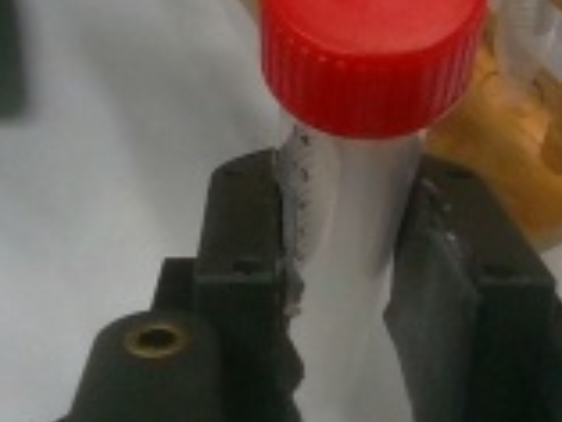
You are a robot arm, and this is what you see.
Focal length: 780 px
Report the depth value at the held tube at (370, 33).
54 mm
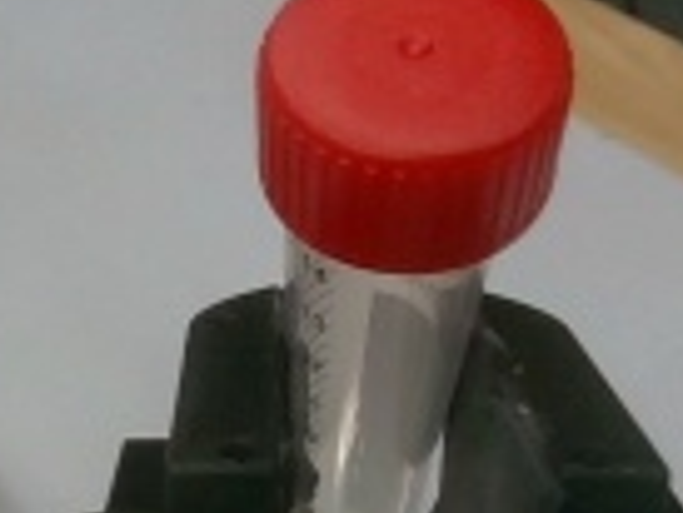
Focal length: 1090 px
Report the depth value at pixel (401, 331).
78 mm
